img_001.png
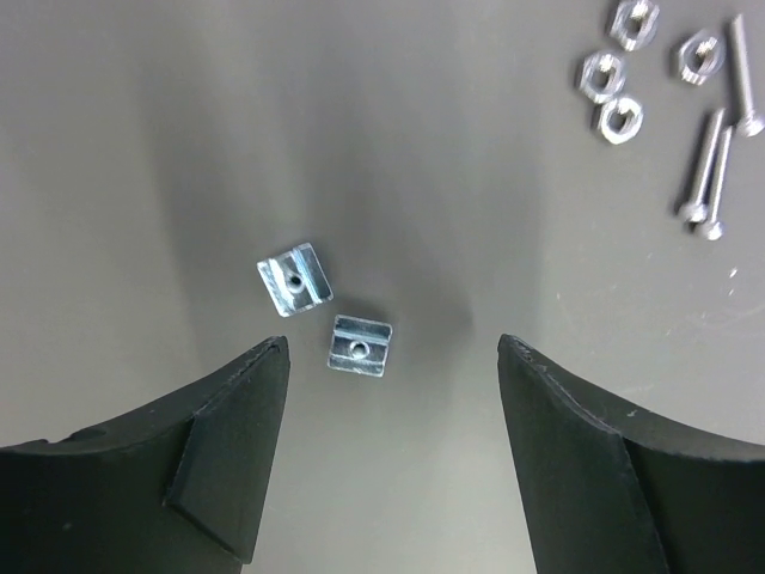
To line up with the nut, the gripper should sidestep right.
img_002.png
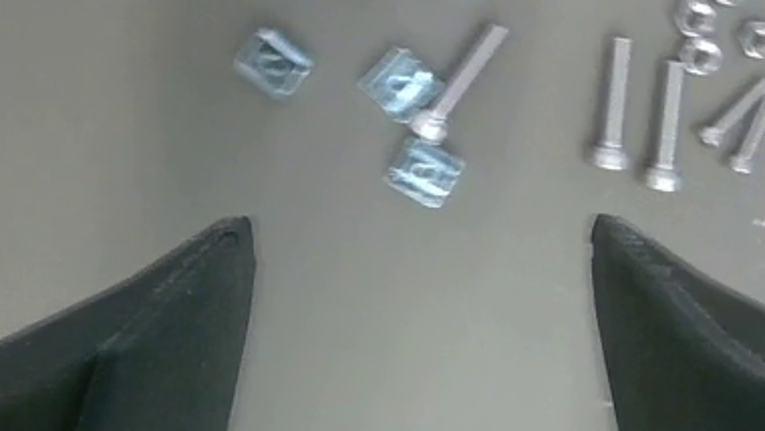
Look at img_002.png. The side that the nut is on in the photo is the right.
